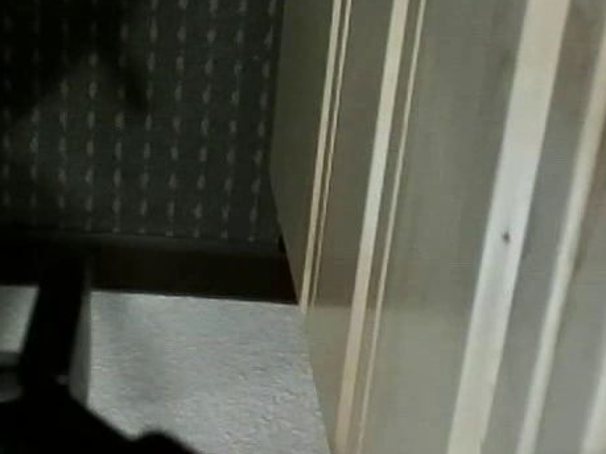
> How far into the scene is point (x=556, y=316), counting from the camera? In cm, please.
Estimated at 19.2cm.
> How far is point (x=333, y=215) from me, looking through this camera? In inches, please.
Around 17.9in.
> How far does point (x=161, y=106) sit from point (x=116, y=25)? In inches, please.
About 3.2in apart.
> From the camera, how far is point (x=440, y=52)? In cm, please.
28.8cm from the camera.
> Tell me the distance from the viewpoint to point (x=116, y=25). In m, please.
It's 0.819m away.
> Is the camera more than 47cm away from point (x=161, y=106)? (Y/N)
Y
